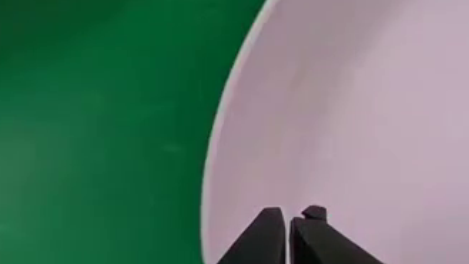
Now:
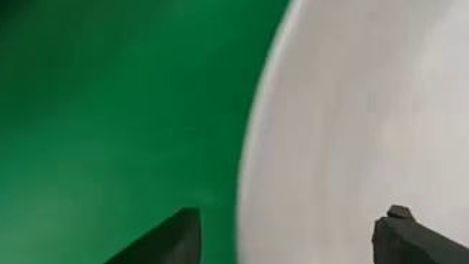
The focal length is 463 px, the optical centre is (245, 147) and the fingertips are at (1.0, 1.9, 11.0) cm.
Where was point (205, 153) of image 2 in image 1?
[181, 112]
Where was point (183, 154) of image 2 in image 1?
[161, 111]
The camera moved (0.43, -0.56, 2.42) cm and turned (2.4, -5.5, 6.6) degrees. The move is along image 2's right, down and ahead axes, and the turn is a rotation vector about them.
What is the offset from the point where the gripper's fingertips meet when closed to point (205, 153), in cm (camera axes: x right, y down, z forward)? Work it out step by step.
Same point in image 1: (181, 112)
Lens distortion: small, but there's too little parallax to triangulate reliably
Depth by eye ~ 15.4 cm
Right of the camera = (x - centre x) * depth / focal length = (205 - 245) * 15.4 / 463 = -1.3 cm
Down from the camera = (y - centre y) * depth / focal length = (153 - 147) * 15.4 / 463 = 0.2 cm
From the fingertips = (right, down, depth) - fingertips = (-1.3, 0.2, 15.4) - (1.0, 1.9, 11.0) = (-2.3, -1.7, 4.4) cm
If I closed now, would that point be between the fingertips? no
